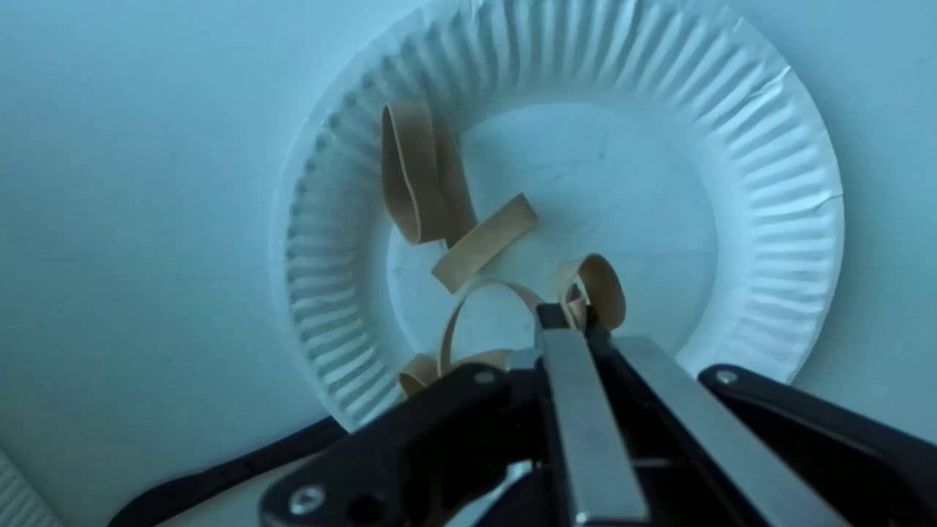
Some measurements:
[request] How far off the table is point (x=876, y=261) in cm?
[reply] 0.0 cm
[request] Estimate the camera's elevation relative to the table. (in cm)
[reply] 21.4 cm
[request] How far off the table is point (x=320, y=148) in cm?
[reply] 1.7 cm
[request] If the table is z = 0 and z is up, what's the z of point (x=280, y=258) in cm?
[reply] 1.7 cm
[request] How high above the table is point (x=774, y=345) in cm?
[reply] 1.6 cm
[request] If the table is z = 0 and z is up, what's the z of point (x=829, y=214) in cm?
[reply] 1.7 cm
